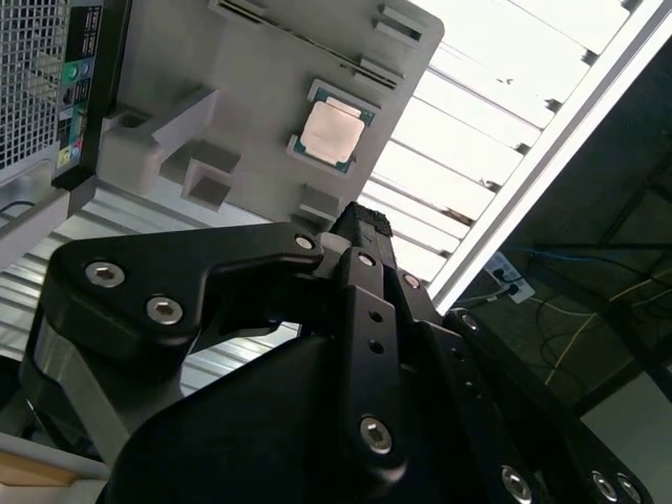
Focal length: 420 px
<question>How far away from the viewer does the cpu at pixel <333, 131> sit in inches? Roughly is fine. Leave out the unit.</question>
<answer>13</answer>
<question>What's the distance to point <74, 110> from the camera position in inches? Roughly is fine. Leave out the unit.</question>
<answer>12</answer>
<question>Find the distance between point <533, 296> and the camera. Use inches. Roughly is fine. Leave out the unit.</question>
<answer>56</answer>
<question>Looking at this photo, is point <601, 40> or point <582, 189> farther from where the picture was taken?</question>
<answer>point <582, 189></answer>
